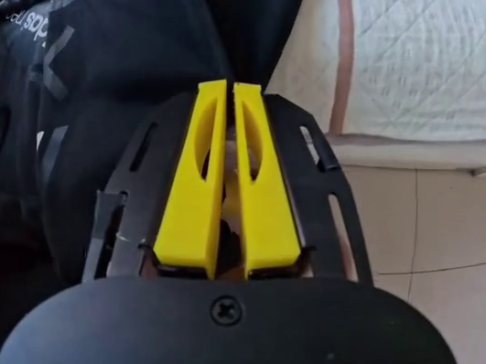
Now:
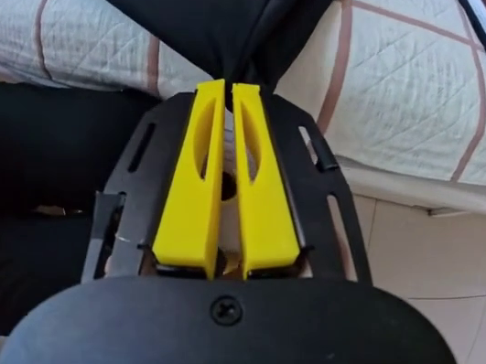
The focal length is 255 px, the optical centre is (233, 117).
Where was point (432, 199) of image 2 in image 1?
[472, 161]
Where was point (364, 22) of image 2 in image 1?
out of view
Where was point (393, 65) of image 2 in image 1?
[405, 22]
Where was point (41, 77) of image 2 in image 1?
hidden
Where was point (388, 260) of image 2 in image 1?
[437, 230]
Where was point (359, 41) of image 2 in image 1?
[361, 3]
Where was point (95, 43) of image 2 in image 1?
hidden
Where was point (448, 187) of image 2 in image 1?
out of view
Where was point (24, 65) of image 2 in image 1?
hidden
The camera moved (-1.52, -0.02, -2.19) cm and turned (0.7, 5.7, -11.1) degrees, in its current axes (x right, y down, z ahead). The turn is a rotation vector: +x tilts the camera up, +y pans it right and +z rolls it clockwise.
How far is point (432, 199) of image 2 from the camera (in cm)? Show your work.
In image 1: (472, 161)
Lens distortion: too large to triangulate
Depth ≈ 27.8 cm
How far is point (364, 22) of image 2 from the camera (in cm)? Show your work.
In image 1: out of view, so can't triangulate
Depth ≈ 23.0 cm
